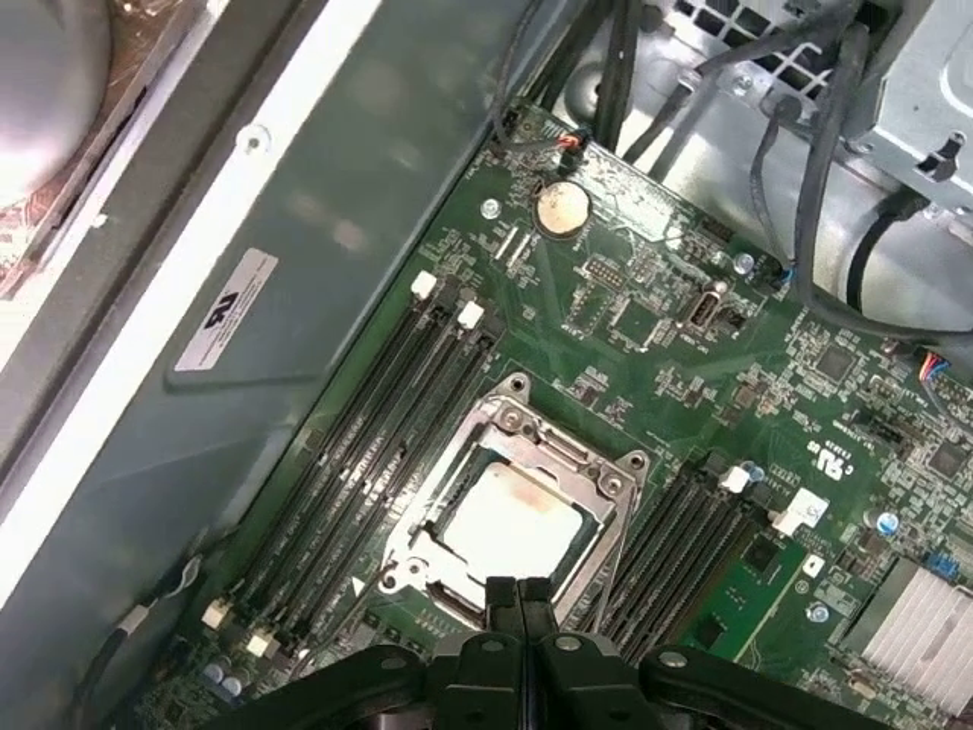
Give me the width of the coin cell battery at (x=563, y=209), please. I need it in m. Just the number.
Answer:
0.020
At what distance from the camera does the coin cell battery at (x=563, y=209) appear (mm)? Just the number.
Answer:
230
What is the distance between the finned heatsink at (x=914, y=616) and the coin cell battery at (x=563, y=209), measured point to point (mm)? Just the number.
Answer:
205
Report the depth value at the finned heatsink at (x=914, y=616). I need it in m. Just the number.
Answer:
0.227
